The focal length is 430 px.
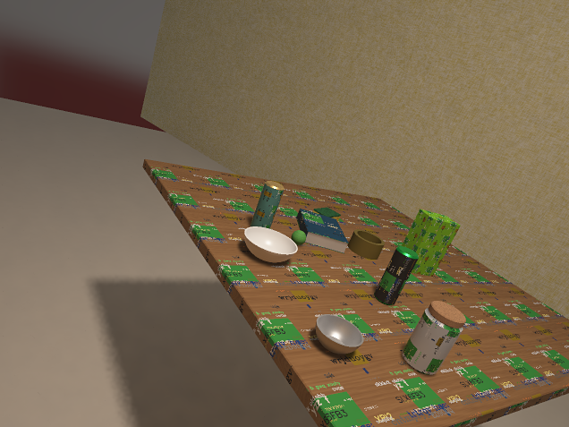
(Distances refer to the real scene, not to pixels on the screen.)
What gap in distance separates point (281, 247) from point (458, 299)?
52.8 centimetres

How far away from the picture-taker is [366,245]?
3.975 feet

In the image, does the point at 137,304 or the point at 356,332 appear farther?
the point at 137,304

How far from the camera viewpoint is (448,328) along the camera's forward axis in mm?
737

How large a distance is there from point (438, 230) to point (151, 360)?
1.222m

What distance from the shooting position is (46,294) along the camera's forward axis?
6.035 feet

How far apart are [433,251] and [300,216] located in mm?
399

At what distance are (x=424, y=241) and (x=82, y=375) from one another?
4.190 feet

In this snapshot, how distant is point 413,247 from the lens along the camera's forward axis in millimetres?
1224

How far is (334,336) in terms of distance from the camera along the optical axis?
778 mm

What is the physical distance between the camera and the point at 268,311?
78.7cm

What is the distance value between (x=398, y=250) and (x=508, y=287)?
699mm

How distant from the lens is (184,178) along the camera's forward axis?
132.1 centimetres

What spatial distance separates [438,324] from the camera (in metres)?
0.741

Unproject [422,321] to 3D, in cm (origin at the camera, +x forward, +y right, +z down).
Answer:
(76.7, 25.0, 19.6)

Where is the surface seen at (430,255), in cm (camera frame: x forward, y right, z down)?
(123.3, 42.2, 12.2)

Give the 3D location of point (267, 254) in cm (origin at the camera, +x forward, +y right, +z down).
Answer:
(93.7, -3.7, 9.2)

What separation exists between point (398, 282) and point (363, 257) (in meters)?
0.263

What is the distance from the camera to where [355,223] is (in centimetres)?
150.7
